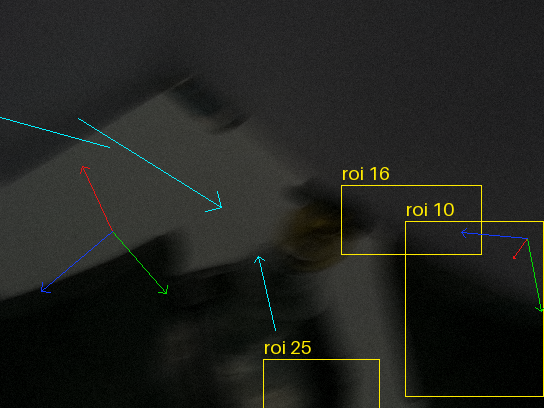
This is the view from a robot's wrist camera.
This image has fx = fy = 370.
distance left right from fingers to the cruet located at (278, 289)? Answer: 4 mm to the left
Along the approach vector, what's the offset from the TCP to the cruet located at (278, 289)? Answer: roughly 24 mm
